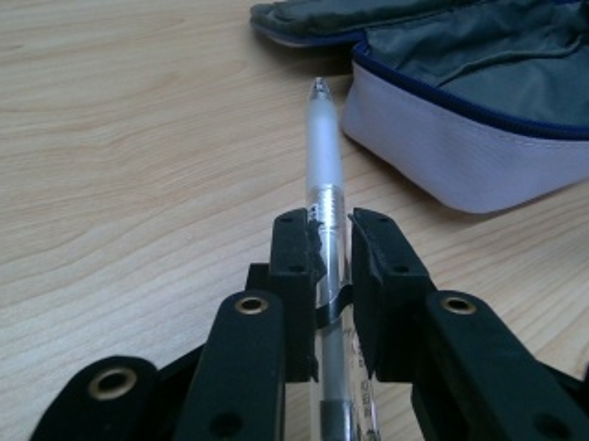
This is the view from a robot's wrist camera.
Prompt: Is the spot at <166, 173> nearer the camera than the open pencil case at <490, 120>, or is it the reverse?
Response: the open pencil case at <490, 120>

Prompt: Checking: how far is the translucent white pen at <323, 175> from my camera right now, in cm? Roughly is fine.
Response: 12 centimetres

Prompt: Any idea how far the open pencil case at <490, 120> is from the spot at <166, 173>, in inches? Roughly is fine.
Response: 5 inches

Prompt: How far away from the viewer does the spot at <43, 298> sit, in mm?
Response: 138 millimetres

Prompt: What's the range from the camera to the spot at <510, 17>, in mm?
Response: 252 millimetres

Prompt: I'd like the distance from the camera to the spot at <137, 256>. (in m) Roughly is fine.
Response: 0.15 metres

